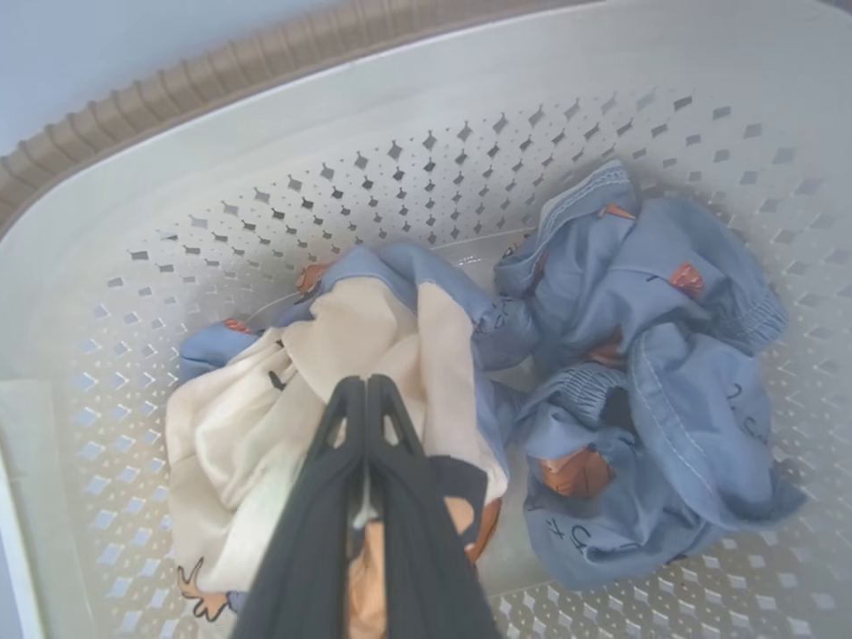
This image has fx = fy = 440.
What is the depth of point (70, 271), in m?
0.151
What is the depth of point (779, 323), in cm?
15.1
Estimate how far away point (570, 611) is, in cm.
18.4
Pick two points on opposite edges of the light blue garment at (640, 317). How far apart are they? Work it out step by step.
Actual size ≈ 14.6 cm
Endpoints: (626, 172), (664, 562)
Size in the image = √((664 − 626)² + (562 − 172)²) = 392 px
